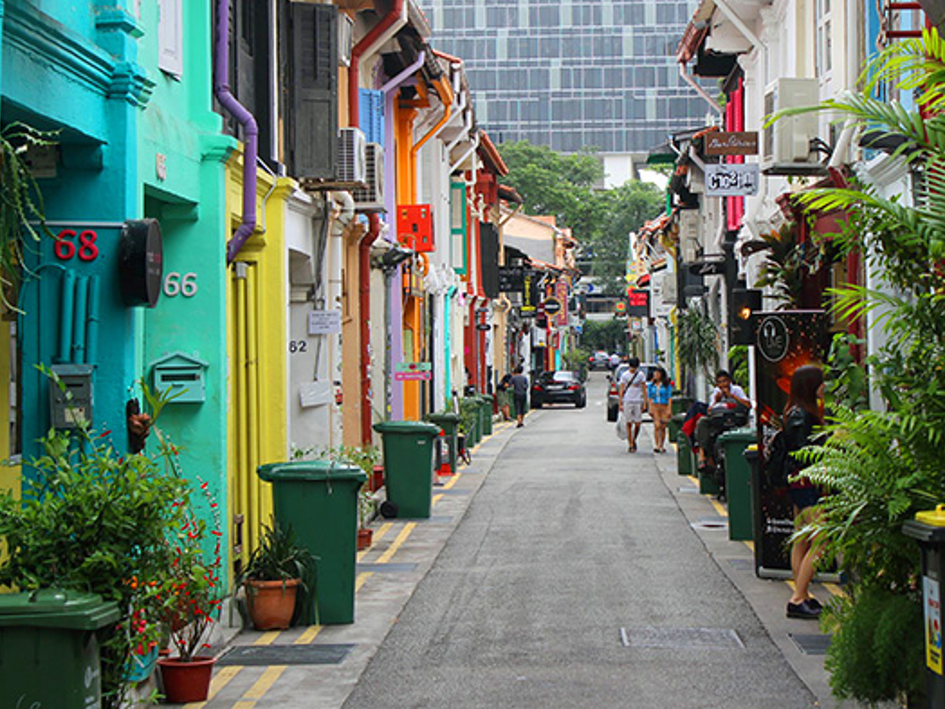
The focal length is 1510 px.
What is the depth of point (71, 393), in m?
8.195
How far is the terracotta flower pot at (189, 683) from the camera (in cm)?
871.1
